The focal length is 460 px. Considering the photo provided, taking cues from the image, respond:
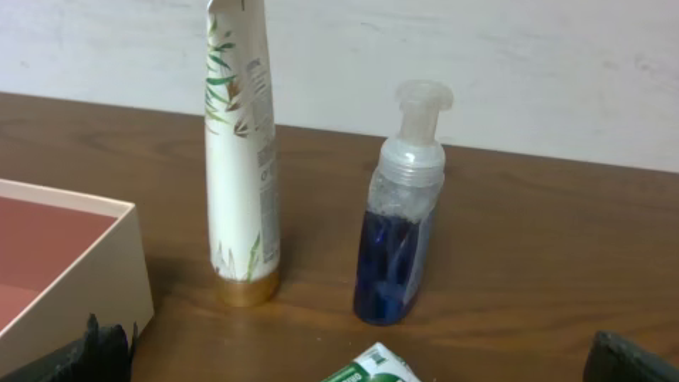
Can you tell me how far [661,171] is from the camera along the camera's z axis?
0.609 metres

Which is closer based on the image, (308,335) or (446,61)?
(308,335)

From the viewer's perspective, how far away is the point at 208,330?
31.4 cm

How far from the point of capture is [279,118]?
0.626m

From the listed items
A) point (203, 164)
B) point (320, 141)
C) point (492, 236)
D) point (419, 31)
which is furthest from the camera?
point (320, 141)

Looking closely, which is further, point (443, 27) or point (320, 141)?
point (320, 141)

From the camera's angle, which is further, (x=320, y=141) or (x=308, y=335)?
(x=320, y=141)

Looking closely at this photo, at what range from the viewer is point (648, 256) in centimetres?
43.1

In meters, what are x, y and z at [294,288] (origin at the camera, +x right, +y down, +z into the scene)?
(-0.034, 0.076, 0.357)

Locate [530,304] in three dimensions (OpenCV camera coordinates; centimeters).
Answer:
(15.3, 9.1, 36.1)

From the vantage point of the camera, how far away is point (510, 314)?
34.9 cm

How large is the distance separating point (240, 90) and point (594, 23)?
46.9cm

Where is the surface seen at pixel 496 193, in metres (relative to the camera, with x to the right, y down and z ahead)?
(0.177, 0.003, 0.513)

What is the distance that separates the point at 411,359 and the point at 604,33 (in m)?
0.461

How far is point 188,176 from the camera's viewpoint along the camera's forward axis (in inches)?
19.33

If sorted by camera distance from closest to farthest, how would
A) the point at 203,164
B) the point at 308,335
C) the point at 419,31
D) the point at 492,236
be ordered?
the point at 308,335
the point at 492,236
the point at 203,164
the point at 419,31

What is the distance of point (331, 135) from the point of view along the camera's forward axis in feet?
2.004

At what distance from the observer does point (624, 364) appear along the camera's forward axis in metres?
0.081

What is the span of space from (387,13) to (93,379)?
1.747ft

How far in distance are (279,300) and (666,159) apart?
0.564 meters

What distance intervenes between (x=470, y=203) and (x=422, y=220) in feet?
0.713

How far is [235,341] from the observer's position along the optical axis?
308 millimetres

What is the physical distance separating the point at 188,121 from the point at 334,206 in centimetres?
26.5
